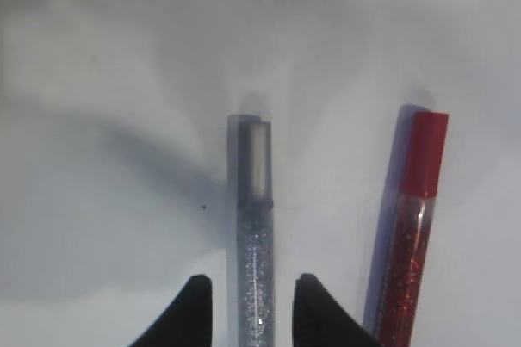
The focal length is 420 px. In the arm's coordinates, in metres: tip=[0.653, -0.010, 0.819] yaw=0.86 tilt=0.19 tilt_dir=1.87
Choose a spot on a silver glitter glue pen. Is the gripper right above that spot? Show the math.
Silver glitter glue pen: at (254, 283)
Going straight down, the gripper lands at: (240, 253)
Error right in the picture ≈ 0.005 m
Error up in the picture ≈ -0.012 m
Picture right, in the arm's axes = (cos(yaw), sin(yaw)) = (cos(0.86), sin(0.86)) = (0.652, 0.758)
Picture up, in the arm's axes = (-sin(yaw), cos(yaw)) = (-0.758, 0.652)
Move = error right × picture right + error up × picture up = 0.005 × (0.652, 0.758) + (-0.012) × (-0.758, 0.652) = (0.012, -0.004) m
Goal = tip + move = (0.653, -0.010) + (0.012, -0.004) = (0.665, -0.014) m
Distance to move = √(0.012² + (-0.004)²) = 0.013 m
Lined up (within 0.02 m)? 0.013 < 0.02, so yes
